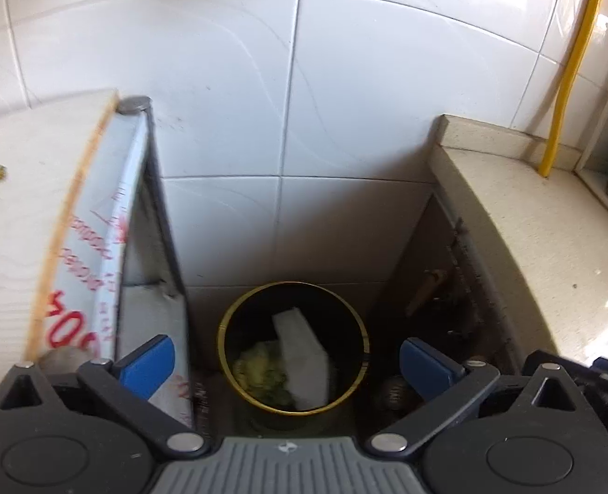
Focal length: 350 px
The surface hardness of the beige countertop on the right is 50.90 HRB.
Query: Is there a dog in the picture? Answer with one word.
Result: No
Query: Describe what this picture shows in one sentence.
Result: A gripper with blue pads is held above a dark bin with some waste inside, set in a gap between two counters against a white tiled wall.
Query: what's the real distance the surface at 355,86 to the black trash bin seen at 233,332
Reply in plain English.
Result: That's roughly 46 cm.
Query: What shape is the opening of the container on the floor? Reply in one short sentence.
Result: The opening of the container is round.
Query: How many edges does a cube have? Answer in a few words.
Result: Twelve edges
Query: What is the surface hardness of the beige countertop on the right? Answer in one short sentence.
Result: The surface hardness of the beige countertop is 50.90 HRB.
